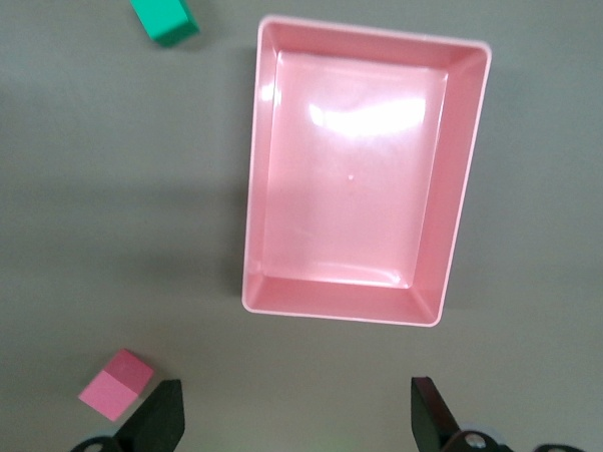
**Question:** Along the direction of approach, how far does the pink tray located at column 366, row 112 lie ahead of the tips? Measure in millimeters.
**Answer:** around 358 mm

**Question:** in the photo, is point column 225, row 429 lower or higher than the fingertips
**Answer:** lower

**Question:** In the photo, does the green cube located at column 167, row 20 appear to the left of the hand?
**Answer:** yes

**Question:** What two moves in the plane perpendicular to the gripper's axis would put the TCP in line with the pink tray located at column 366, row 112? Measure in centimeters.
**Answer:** 7.0 cm to the right / 18.6 cm up

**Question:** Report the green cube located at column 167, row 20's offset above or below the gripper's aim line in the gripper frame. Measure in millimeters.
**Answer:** 272 mm up

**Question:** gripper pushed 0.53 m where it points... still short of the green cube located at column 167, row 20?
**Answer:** no

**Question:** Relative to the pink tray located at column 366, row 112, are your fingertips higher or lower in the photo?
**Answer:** lower

